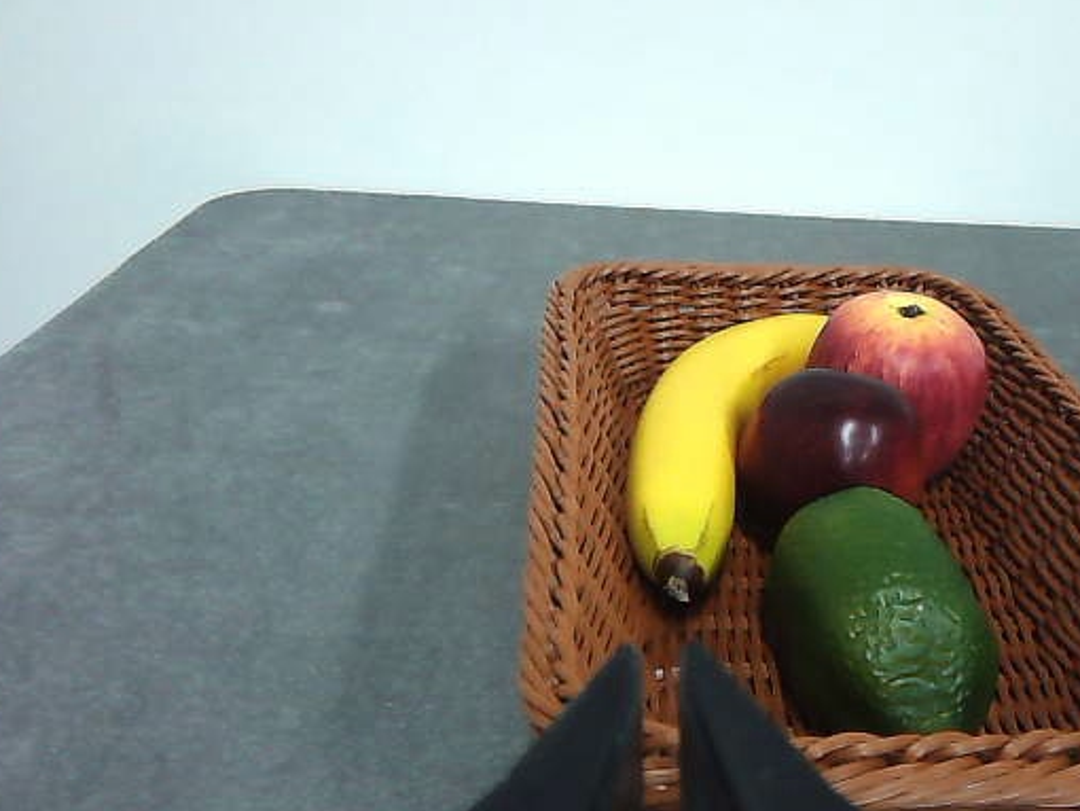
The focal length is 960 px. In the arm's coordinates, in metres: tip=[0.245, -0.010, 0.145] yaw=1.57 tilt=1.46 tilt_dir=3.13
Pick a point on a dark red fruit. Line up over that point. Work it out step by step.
Dark red fruit: at (829, 439)
Spot straight below the gripper: below the image
Error right in the image ≈ 0.056 m
Error up in the image ≈ 0.182 m
Image right, in the arm's axes = (cos(yaw), sin(yaw)) = (cos(1.57), sin(1.57)) = (0.001, 1.000)
Image up, in the arm's axes = (-sin(yaw), cos(yaw)) = (-1.000, 0.001)
Move = error right · image right + error up · image up = 0.056 · (0.001, 1.000) + 0.182 · (-1.000, 0.001) = (-0.182, 0.056) m
New position = tip + move = (0.245, -0.010) + (-0.182, 0.056) = (0.063, 0.046) m
Length of the move = √((-0.182)² + 0.056²) = 0.190 m
Already lined up (within 0.02 m)? 0.190 ≥ 0.02, so no
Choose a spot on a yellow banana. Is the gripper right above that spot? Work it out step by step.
Yellow banana: at (699, 441)
Spot straight below the gripper: below the image
Error right in the image ≈ 0.015 m
Error up in the image ≈ 0.198 m
Image right, in the arm's axes = (cos(yaw), sin(yaw)) = (cos(1.57), sin(1.57)) = (0.001, 1.000)
Image up, in the arm's axes = (-sin(yaw), cos(yaw)) = (-1.000, 0.001)
Move = error right · image right + error up · image up = 0.015 · (0.001, 1.000) + 0.198 · (-1.000, 0.001) = (-0.198, 0.015) m
New position = tip + move = (0.245, -0.010) + (-0.198, 0.015) = (0.047, 0.005) m
Length of the move = √((-0.198)² + 0.015²) = 0.199 m
Lined up (within 0.02 m)? 0.199 ≥ 0.02, so no
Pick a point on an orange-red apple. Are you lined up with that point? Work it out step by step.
Orange-red apple: at (911, 358)
Spot straight below the gripper: below the image
Error right in the image ≈ 0.092 m
Error up in the image ≈ 0.227 m
Image right, in the arm's axes = (cos(yaw), sin(yaw)) = (cos(1.57), sin(1.57)) = (0.001, 1.000)
Image up, in the arm's axes = (-sin(yaw), cos(yaw)) = (-1.000, 0.001)
Move = error right · image right + error up · image up = 0.092 · (0.001, 1.000) + 0.227 · (-1.000, 0.001) = (-0.227, 0.092) m
New position = tip + move = (0.245, -0.010) + (-0.227, 0.092) = (0.018, 0.082) m
Length of the move = √((-0.227)² + 0.092²) = 0.245 m
Lined up (within 0.02 m)? 0.245 ≥ 0.02, so no
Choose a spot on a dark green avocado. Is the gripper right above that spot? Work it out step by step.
Dark green avocado: at (879, 615)
Spot straight below the gripper: below the image
Error right in the image ≈ 0.057 m
Error up in the image ≈ 0.102 m
Image right, in the arm's axes = (cos(yaw), sin(yaw)) = (cos(1.57), sin(1.57)) = (0.001, 1.000)
Image up, in the arm's axes = (-sin(yaw), cos(yaw)) = (-1.000, 0.001)
Move = error right · image right + error up · image up = 0.057 · (0.001, 1.000) + 0.102 · (-1.000, 0.001) = (-0.102, 0.057) m
New position = tip + move = (0.245, -0.010) + (-0.102, 0.057) = (0.143, 0.047) m
Length of the move = √((-0.102)² + 0.057²) = 0.117 m
Lined up (within 0.02 m)? 0.117 ≥ 0.02, so no
